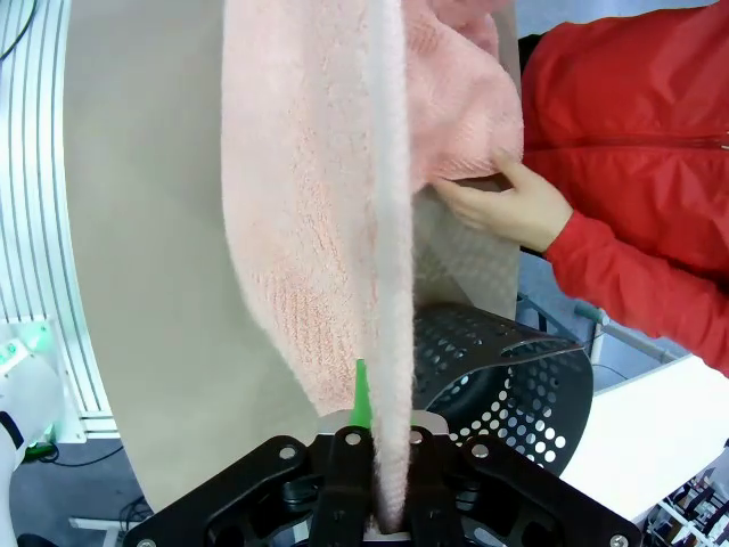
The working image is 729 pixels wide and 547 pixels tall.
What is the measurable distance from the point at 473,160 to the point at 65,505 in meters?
2.250

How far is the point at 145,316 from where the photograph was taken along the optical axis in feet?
1.515

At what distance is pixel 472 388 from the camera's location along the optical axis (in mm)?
609

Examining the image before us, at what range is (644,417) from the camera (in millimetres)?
799

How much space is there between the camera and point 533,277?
1701 mm

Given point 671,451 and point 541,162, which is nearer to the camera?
point 541,162

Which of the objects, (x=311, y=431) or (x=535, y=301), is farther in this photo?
(x=535, y=301)

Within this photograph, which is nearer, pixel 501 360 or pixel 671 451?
pixel 501 360

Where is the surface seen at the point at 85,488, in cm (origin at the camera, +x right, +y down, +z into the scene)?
(-130.1, 96.5, 143.3)

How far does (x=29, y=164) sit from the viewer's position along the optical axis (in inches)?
18.97

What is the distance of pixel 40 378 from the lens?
517 mm

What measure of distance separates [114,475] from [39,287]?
1383 millimetres

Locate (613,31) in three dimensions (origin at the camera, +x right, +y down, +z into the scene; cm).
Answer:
(31.2, -31.4, 38.5)

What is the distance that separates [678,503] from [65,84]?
13.832 ft

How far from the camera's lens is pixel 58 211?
517 millimetres

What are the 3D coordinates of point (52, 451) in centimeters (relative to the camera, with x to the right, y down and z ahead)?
(-60.4, 33.0, 58.5)

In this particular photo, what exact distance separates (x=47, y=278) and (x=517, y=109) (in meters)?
0.737

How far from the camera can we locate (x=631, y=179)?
0.381 meters

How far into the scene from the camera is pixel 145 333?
0.466 metres

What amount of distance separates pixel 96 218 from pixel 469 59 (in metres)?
0.464

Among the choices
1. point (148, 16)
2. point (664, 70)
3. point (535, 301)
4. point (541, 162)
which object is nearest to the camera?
point (664, 70)

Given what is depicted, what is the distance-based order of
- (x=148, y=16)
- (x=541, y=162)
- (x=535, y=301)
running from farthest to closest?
(x=535, y=301) → (x=541, y=162) → (x=148, y=16)

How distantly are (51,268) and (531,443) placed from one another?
77.3 centimetres
